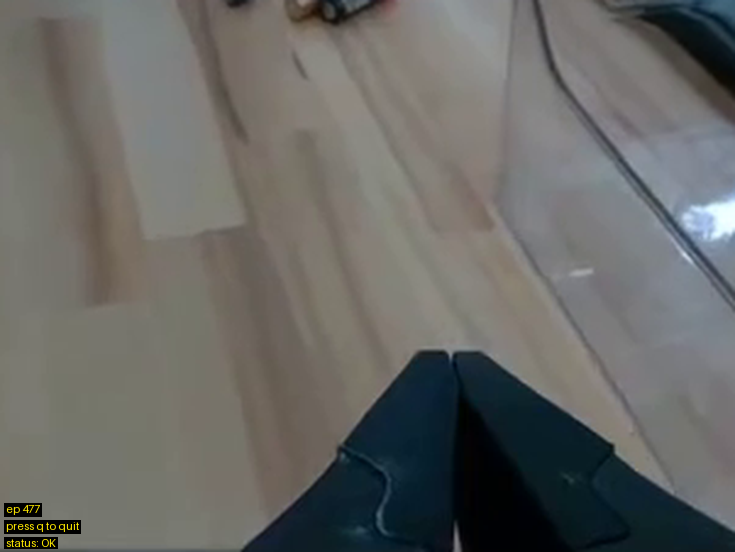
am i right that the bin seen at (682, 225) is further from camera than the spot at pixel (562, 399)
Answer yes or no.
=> yes
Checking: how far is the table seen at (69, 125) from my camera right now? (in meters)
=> 0.350
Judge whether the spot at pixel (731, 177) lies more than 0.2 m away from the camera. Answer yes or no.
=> yes
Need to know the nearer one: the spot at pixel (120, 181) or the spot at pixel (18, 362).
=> spot at pixel (18, 362)
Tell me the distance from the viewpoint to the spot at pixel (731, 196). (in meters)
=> 0.339
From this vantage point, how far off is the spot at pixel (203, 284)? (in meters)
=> 0.294
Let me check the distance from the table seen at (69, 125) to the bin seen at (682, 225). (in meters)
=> 0.268
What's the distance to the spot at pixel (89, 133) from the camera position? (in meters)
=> 0.348
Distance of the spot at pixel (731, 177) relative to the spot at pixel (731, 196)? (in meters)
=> 0.014
